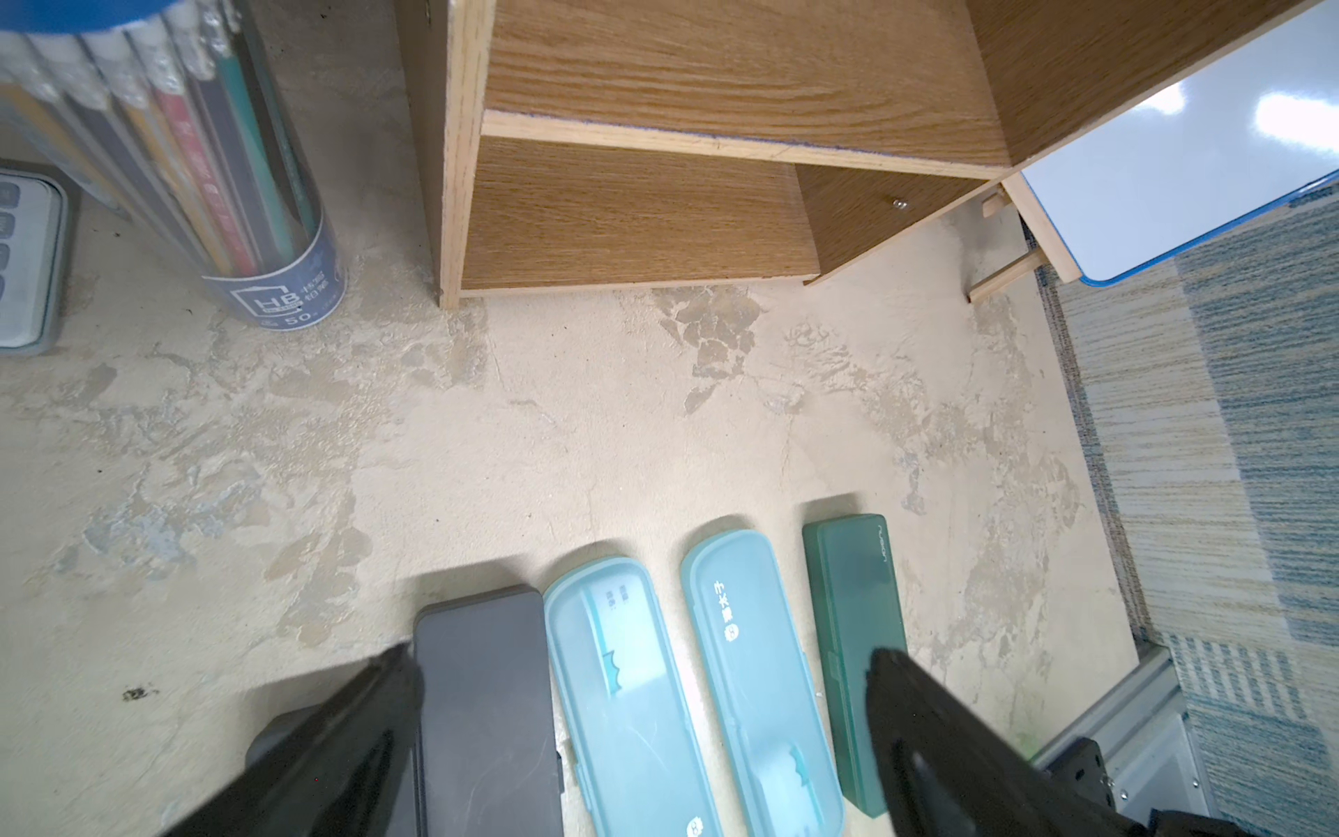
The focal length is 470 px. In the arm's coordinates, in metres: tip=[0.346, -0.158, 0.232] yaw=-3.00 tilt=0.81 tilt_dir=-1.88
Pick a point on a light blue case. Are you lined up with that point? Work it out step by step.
Light blue case: pixel (760, 675)
Where the gripper would land if it went straight down: (501, 576)
Gap right in the picture ≈ 0.177 m
Gap up in the picture ≈ -0.068 m
Picture right, in the arm's axes = (cos(yaw), sin(yaw)) = (cos(-3.00), sin(-3.00)) = (-0.990, -0.141)
Picture up, in the arm's axes = (-sin(yaw), cos(yaw)) = (0.141, -0.990)
Move = gap right * picture right + gap up * picture up = 0.177 * (-0.990, -0.141) + (-0.068) * (0.141, -0.990) = (-0.185, 0.042) m
Goal = tip + move = (0.346, -0.158) + (-0.185, 0.042) = (0.161, -0.116) m
Length of the move = sqrt((-0.185)^2 + 0.042^2) = 0.190 m
Lined up (within 0.02 m)? 0.190 >= 0.02, so no
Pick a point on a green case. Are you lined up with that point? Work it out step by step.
Green case: pixel (848, 556)
Where the gripper would land if it went straight down: (501, 576)
Gap right in the picture ≈ 0.257 m
Gap up in the picture ≈ 0.006 m
Picture right, in the arm's axes = (cos(yaw), sin(yaw)) = (cos(-3.00), sin(-3.00)) = (-0.990, -0.141)
Picture up, in the arm's axes = (-sin(yaw), cos(yaw)) = (0.141, -0.990)
Move = gap right * picture right + gap up * picture up = 0.257 * (-0.990, -0.141) + 0.006 * (0.141, -0.990) = (-0.254, -0.042) m
Goal = tip + move = (0.346, -0.158) + (-0.254, -0.042) = (0.092, -0.200) m
Length of the move = sqrt((-0.254)^2 + (-0.042)^2) = 0.257 m
Lined up (within 0.02 m)? 0.257 >= 0.02, so no
